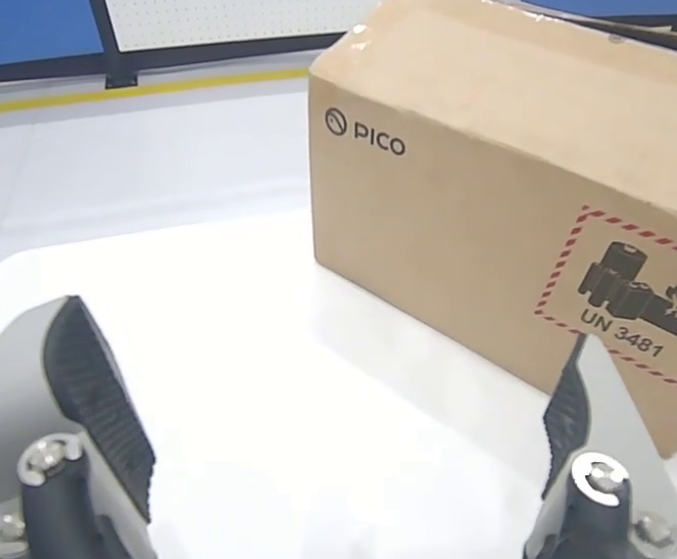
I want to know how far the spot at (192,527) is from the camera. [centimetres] 27.5
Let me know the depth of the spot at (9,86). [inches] 86.6
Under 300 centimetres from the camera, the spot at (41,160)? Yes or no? yes
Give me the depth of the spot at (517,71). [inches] 11.6
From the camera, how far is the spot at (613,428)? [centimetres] 9.4
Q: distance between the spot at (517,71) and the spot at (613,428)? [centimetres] 25.7
